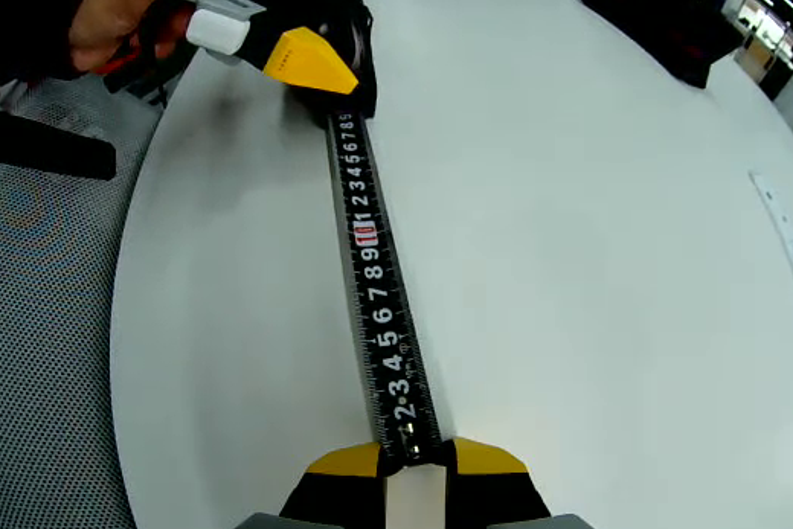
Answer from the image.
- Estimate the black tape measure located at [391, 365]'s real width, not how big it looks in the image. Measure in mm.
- 20 mm
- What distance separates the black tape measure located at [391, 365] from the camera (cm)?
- 11.6 cm
